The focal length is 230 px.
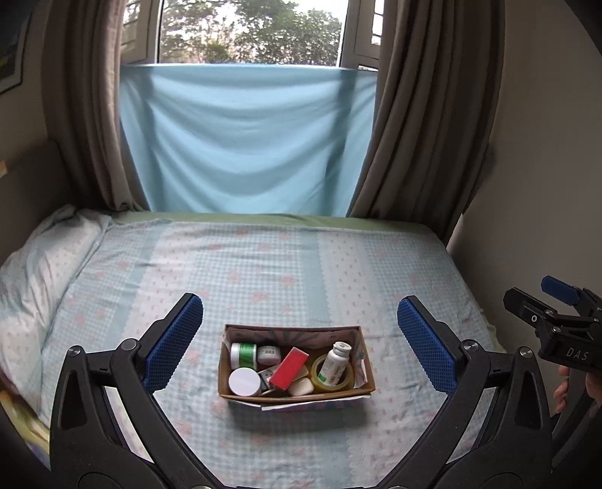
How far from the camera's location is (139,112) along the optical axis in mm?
776

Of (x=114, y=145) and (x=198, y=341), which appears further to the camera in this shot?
(x=114, y=145)

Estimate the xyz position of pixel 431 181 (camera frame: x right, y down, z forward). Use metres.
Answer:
(0.589, -0.257, 0.898)

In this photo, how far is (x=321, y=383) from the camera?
46.1cm

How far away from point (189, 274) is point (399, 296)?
715 millimetres

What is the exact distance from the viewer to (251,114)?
86.3 centimetres

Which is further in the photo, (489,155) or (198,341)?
(489,155)

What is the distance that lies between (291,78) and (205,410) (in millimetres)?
1125

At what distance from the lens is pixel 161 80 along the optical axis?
705 mm

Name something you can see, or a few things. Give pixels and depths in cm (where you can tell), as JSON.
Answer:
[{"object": "red box", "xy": [289, 368], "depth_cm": 46.6}, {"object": "blue cloth", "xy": [245, 139], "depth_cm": 93.7}, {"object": "white-lidded jar", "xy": [245, 382], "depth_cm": 42.1}, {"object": "bed", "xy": [263, 271], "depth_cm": 76.0}, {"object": "cardboard box", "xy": [295, 395]}, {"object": "white bottle", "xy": [335, 363], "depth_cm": 46.3}]

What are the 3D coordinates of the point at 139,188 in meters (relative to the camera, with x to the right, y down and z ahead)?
(-0.840, -0.261, 0.984)

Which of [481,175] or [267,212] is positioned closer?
[481,175]

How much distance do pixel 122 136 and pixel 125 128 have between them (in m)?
0.042

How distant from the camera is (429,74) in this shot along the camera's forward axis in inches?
22.95

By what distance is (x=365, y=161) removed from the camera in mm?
886

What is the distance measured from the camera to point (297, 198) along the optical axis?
1.138m

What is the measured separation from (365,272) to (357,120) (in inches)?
25.26

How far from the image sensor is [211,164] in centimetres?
99.4
